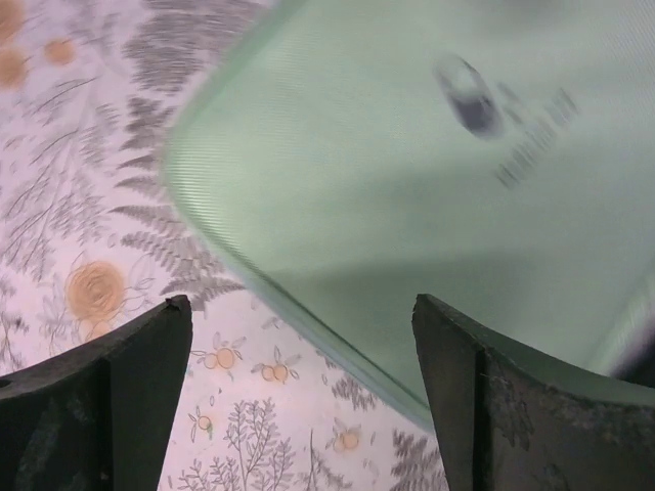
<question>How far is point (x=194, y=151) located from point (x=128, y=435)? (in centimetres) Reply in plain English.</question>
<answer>The actual distance between point (x=194, y=151) and point (x=128, y=435) is close to 14.5 cm.</answer>
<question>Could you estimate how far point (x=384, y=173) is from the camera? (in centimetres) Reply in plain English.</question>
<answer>Measured from the camera, point (x=384, y=173) is 22.4 cm away.</answer>
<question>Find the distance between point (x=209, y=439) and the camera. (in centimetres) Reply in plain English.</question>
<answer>Seen from the camera, point (x=209, y=439) lies at a depth of 27.7 cm.</answer>
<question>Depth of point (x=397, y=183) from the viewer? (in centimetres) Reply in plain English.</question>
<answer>The depth at point (x=397, y=183) is 22.7 cm.</answer>
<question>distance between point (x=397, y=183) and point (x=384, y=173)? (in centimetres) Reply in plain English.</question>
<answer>The distance from point (x=397, y=183) to point (x=384, y=173) is 0.9 cm.</answer>
